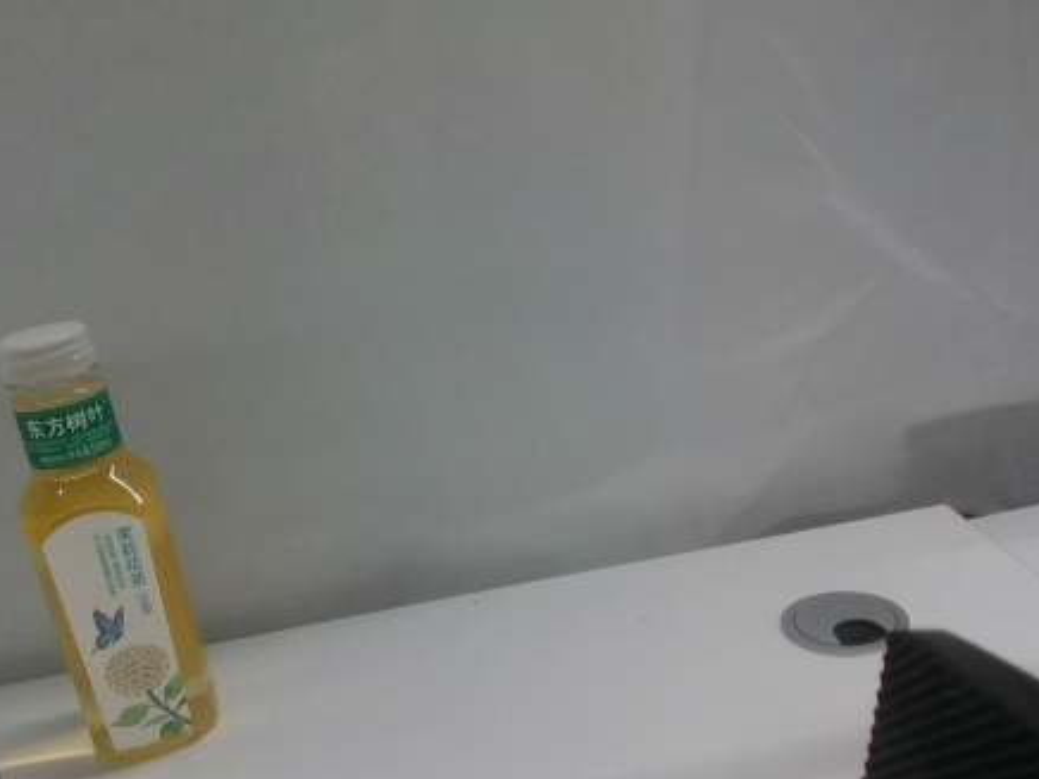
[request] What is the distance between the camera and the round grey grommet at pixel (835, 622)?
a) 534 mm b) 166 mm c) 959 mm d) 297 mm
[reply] a)
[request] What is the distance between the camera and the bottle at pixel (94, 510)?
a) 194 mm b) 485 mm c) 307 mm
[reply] b)
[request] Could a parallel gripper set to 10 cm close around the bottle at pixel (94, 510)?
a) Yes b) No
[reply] a)
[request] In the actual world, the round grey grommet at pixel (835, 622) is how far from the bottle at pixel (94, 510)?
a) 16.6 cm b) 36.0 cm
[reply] b)
